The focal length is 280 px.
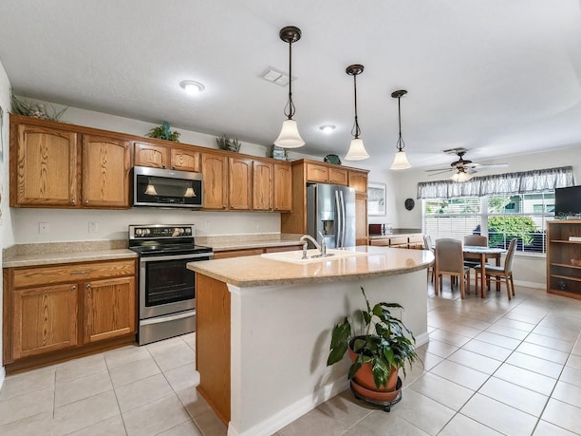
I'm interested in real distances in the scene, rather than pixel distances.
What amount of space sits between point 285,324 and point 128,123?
3.04 metres

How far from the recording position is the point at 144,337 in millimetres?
2794

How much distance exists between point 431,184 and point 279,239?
3.99 m

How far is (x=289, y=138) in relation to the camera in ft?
6.35

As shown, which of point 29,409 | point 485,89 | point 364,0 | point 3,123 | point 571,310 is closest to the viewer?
point 364,0

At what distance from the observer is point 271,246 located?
12.4 ft

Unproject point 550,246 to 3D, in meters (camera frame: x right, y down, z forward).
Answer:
(4.33, 0.47, 4.62)

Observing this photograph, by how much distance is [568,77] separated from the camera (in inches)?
92.7

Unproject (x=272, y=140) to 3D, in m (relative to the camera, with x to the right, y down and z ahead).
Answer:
(-0.27, -1.19, 4.20)

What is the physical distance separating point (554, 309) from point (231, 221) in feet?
15.3

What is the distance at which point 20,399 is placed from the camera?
193 cm

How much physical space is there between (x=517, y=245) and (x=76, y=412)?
6705 millimetres

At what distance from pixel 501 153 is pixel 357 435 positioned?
18.0ft

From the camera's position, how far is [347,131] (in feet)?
12.5

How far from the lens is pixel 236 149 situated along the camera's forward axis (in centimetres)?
393

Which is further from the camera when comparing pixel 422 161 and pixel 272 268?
pixel 422 161

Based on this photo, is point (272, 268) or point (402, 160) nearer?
point (272, 268)

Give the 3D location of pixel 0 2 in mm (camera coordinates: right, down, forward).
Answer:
(-1646, -1223, 1555)

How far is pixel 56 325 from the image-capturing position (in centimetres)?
238

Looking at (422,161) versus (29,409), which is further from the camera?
(422,161)

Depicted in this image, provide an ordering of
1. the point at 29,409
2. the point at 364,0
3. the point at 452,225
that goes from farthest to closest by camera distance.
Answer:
the point at 452,225
the point at 29,409
the point at 364,0

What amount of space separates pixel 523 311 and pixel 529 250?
2.04 meters

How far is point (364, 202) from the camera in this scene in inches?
197
